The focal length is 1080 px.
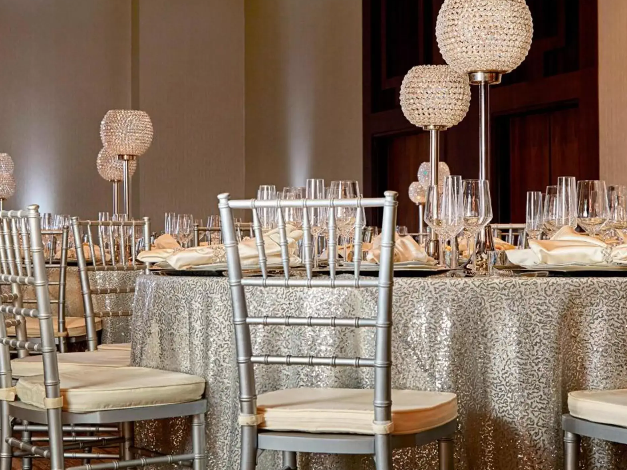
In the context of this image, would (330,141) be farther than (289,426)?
Yes

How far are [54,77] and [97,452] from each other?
383 inches

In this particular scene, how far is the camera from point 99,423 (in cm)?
249

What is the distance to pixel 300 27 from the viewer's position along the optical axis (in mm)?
11883

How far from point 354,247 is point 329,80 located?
9262 mm

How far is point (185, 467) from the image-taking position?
2877 mm

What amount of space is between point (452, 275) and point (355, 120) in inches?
329

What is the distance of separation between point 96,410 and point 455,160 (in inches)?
284

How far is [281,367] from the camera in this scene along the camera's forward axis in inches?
104

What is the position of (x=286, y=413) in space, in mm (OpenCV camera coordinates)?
(-55, 361, 2199)

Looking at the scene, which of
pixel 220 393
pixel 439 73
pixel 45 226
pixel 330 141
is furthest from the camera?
pixel 330 141

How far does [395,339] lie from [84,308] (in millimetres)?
1678

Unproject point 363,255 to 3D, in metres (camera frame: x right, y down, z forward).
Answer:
(0.16, 0.06, 3.46)

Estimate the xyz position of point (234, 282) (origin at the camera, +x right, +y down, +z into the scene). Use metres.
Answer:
(-0.16, 0.10, 2.21)

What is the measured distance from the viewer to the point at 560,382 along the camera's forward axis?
8.02 ft

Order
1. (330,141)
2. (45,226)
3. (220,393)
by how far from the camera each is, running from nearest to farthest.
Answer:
(220,393), (45,226), (330,141)

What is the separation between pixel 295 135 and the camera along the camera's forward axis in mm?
12085

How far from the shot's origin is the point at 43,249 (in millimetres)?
2431

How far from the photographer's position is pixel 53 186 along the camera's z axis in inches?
510

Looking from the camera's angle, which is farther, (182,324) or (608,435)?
(182,324)

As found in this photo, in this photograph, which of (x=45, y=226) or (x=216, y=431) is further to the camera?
(x=45, y=226)

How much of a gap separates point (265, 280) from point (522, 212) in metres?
7.11

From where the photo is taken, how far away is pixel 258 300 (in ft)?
8.61
